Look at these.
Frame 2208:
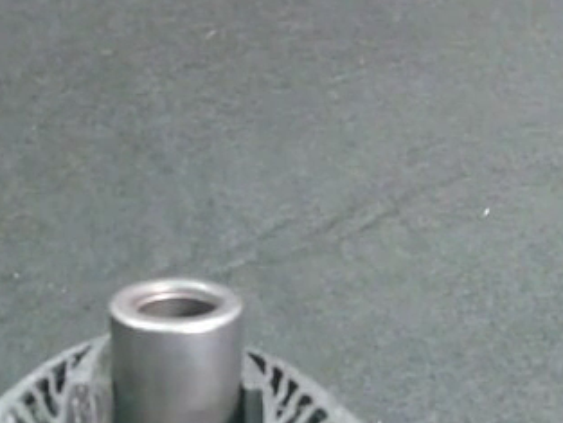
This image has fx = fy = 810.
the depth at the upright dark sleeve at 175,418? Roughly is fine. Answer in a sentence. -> From the viewpoint of this photo, the upright dark sleeve at 175,418 is 115 mm away.
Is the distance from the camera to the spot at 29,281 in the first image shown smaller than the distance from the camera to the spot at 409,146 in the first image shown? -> Yes.
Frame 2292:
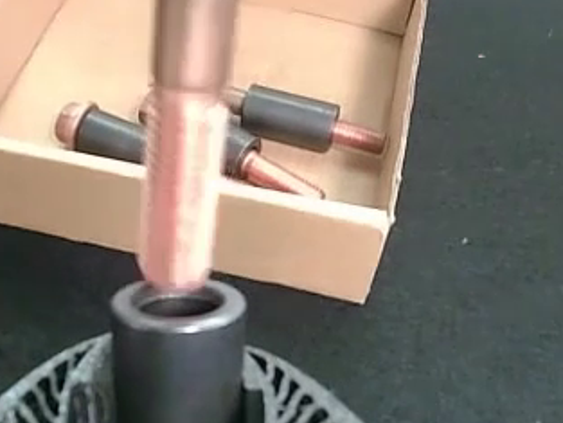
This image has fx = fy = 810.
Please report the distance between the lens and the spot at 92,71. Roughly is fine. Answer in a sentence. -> The estimated depth of the spot at 92,71 from the camera is 330 mm.
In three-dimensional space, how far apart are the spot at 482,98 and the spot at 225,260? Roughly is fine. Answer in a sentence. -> The 3D distance between the spot at 482,98 and the spot at 225,260 comes to 147 mm.
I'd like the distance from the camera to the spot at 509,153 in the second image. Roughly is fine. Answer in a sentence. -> The range from the camera to the spot at 509,153 in the second image is 340 mm.
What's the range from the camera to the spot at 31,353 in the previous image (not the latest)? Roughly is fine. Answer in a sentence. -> Along the camera's viewing axis, the spot at 31,353 in the previous image (not the latest) is 198 mm out.
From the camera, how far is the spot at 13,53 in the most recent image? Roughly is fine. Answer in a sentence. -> The z-distance from the camera to the spot at 13,53 in the most recent image is 313 mm.
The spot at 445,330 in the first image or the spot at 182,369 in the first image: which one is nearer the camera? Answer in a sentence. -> Of the spot at 445,330 in the first image and the spot at 182,369 in the first image, the shallower in depth is the spot at 182,369 in the first image.
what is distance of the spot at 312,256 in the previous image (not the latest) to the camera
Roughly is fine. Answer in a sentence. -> The distance between the lens and the spot at 312,256 in the previous image (not the latest) is 225 mm.
